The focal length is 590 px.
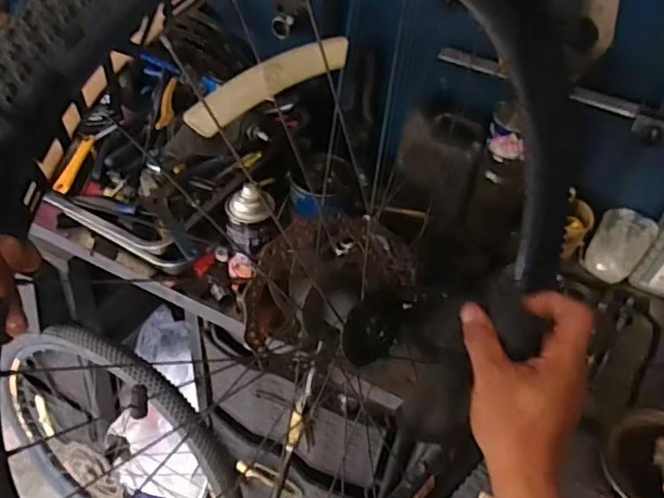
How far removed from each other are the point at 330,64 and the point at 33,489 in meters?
1.518

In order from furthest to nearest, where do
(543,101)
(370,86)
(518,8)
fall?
(370,86), (543,101), (518,8)

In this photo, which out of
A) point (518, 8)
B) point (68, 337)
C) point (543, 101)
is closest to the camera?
point (518, 8)

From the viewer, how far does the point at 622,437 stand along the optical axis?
28.88 inches

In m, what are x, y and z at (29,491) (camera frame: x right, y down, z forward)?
(-0.778, 0.622, 1.471)

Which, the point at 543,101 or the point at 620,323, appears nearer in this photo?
the point at 543,101

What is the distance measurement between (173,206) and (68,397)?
25.94 inches

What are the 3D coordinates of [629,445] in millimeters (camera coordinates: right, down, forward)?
(349, 231, 725)

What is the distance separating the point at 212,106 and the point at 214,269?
0.554m

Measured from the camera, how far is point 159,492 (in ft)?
4.091

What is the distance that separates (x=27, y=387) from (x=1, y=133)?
124.6 cm

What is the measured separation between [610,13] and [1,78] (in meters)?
0.738

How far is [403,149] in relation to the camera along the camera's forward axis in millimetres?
949

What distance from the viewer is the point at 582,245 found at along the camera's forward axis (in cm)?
94.8

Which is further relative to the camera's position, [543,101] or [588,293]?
[588,293]

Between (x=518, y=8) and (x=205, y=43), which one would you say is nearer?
(x=518, y=8)

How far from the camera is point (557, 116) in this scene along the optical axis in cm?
60.4

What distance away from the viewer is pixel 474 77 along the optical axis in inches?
35.22

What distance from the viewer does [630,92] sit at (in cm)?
79.4

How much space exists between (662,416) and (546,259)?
0.262m

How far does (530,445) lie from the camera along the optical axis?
394mm

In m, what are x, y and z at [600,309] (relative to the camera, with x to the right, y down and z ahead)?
(0.381, 0.086, 0.870)

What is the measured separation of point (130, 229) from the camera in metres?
0.815
